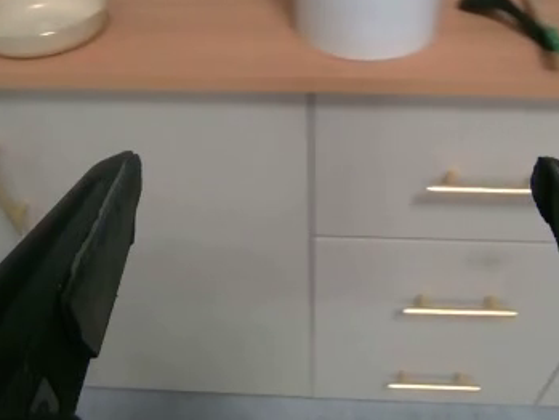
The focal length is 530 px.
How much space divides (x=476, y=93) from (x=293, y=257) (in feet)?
0.921

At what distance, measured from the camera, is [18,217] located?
59.9 cm

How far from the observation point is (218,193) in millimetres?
550

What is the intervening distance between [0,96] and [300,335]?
1.535 feet

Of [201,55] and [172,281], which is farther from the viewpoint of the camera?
[172,281]

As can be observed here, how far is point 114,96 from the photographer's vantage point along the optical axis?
475 mm

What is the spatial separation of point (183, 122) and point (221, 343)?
387 mm

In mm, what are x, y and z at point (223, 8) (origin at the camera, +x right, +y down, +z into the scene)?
(-58, -211, 542)

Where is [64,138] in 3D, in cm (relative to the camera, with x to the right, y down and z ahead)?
(-20.8, -7.0, 51.7)

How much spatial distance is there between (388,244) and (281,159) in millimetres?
168

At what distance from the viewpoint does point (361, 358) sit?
761mm

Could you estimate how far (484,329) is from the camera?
0.695 m

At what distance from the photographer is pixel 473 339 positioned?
28.03 inches

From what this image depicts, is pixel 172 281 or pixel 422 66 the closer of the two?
pixel 422 66

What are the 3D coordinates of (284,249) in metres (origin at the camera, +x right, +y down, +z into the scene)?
(0.007, 0.045, 0.605)

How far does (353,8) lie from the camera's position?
0.418 m

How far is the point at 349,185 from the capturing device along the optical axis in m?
0.529

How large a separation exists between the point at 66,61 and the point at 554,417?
0.929 m

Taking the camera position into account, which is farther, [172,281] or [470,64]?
[172,281]

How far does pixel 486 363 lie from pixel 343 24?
55.9 cm

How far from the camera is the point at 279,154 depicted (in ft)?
1.666
